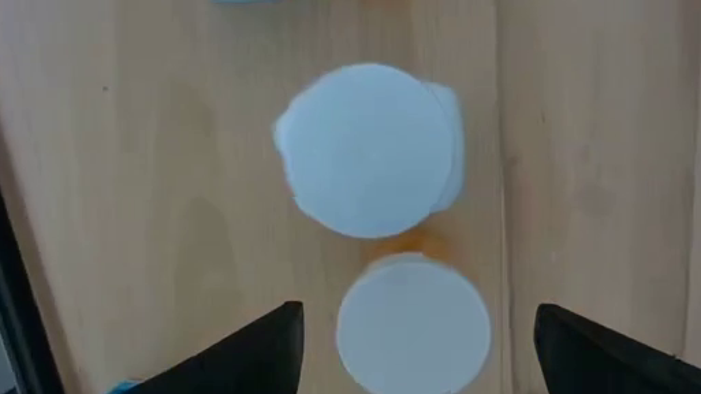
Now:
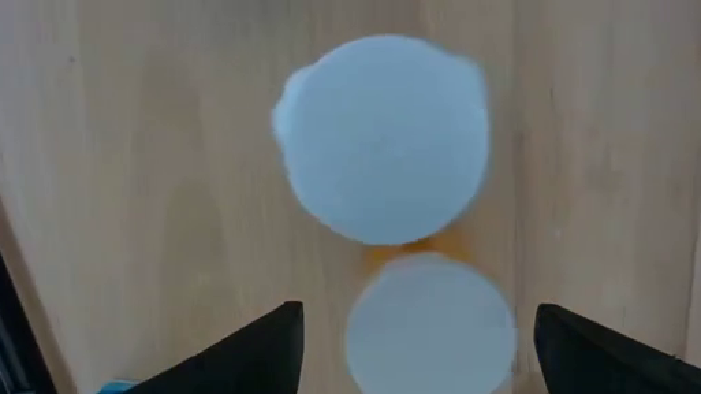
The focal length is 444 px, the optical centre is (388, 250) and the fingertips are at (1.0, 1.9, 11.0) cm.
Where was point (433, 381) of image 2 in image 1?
[417, 367]
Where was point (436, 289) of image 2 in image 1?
[418, 283]
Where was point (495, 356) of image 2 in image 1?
[473, 346]
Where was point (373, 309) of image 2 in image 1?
[362, 301]
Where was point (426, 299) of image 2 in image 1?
[409, 293]
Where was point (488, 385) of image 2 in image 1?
[468, 371]
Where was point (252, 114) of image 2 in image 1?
[260, 132]
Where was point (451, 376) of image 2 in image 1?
[433, 364]
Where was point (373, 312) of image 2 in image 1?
[362, 304]
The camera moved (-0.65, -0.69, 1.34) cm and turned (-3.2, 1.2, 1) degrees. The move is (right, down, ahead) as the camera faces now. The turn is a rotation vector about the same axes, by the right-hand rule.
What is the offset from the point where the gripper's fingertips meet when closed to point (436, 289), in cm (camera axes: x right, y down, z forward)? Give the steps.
Match in image 1: (418, 283)
Lens distortion: small
Corrected for the turn = (418, 283) rotated by (3.2, -1.2, -1) degrees = (409, 258)
Disparity in y = 258 - 289 = -31 px
Pixels from centre = 258 - 250 = 8 px
Depth = (focal length * move down - pixels from centre * move ahead) / disparity = (444 * (-0.69) - 8 * 1.34) / (-31) = (-306.36 - 10.72) / (-31) = -317.08 / (-31) = 10.2 cm
Right of the camera = (x - centre x) * depth / focal length = (436 - 388) * 10.2 / 444 = 1.1 cm
Down from the camera = (y - centre y) * depth / focal length = (289 - 250) * 10.2 / 444 = 0.9 cm
From the fingertips = (right, down, depth) - fingertips = (1.1, 0.9, 10.2) - (1.0, 1.9, 11.0) = (0.1, -1.0, -0.8) cm
If I closed now, would that point be between the fingertips? maybe
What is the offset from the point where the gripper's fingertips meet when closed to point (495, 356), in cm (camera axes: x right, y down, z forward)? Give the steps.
Match in image 1: (473, 346)
Lens distortion: small
Corrected for the turn = (473, 346) rotated by (3.2, -1.2, -1) degrees = (464, 319)
Disparity in y = 319 - 356 = -37 px
Pixels from centre = 319 - 250 = 69 px
Depth = (focal length * move down - pixels from centre * move ahead) / disparity = (444 * (-0.69) - 69 * 1.34) / (-37) = (-306.36 - 92.46) / (-37) = -398.82 / (-37) = 10.8 cm
Right of the camera = (x - centre x) * depth / focal length = (495 - 388) * 10.8 / 444 = 2.6 cm
Down from the camera = (y - centre y) * depth / focal length = (356 - 250) * 10.8 / 444 = 2.6 cm
From the fingertips = (right, down, depth) - fingertips = (2.6, 2.6, 10.8) - (1.0, 1.9, 11.0) = (1.6, 0.7, -0.2) cm
If I closed now, would that point be between the fingertips? yes
